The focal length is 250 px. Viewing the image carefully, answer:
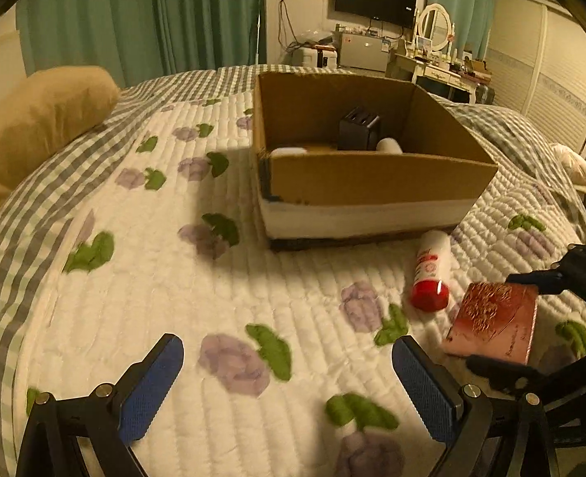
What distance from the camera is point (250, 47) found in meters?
1.590

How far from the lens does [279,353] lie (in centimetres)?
14.3

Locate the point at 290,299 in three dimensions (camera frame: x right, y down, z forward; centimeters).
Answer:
(-0.2, 4.4, 18.0)

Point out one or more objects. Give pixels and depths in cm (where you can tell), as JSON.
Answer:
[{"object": "cardboard box", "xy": [372, 180], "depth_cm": 15.9}, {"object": "floral quilt", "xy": [172, 279], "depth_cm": 15.0}, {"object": "bottle", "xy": [431, 274], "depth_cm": 18.5}, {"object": "mirror", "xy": [432, 23]}, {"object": "tan pillow", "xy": [28, 117]}]

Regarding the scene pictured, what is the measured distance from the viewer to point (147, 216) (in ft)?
0.583

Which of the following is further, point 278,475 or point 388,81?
point 388,81

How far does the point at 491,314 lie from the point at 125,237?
10.10 inches

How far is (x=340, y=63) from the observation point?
4.935 feet

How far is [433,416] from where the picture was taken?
0.196ft

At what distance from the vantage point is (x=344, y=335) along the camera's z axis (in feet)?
0.538

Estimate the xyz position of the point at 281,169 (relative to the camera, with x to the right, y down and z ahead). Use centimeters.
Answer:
(-0.6, -4.0, 14.5)

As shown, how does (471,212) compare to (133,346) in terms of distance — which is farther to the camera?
(471,212)

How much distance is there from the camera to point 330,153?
0.458 ft

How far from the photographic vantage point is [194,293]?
15.4cm

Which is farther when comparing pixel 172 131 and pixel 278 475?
pixel 172 131

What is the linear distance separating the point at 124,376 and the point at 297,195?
0.138 meters

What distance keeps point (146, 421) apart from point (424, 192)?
0.708ft

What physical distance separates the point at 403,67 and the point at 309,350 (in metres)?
2.133
